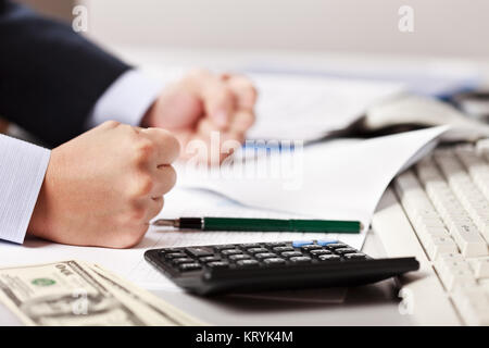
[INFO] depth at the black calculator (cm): 61
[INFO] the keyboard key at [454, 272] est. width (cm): 2
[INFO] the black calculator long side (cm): 16
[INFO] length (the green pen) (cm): 15
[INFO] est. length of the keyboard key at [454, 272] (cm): 3
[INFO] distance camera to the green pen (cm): 74
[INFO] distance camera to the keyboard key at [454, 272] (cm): 62
